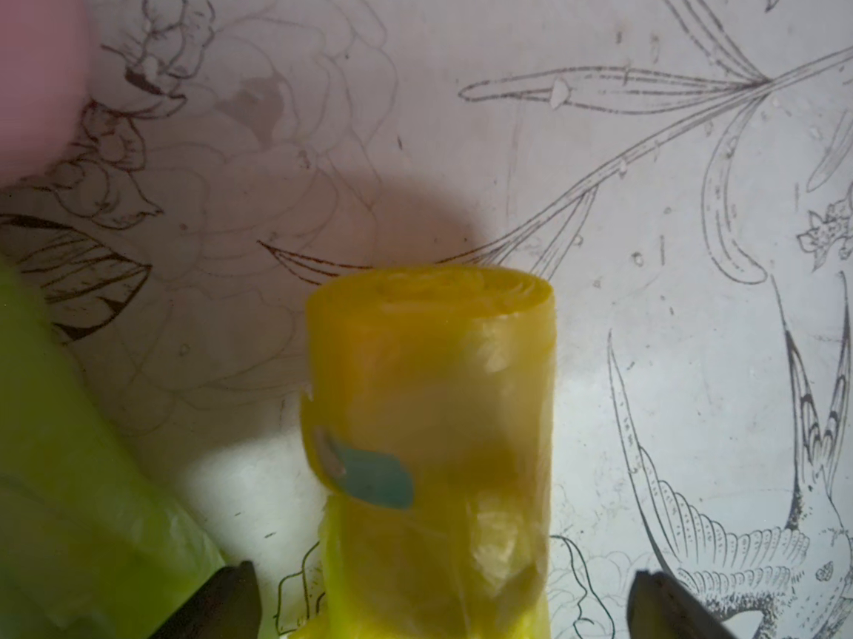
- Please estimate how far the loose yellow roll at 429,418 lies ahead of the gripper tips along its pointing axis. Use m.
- approximately 0.007 m
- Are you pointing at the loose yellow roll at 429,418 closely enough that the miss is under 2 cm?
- no
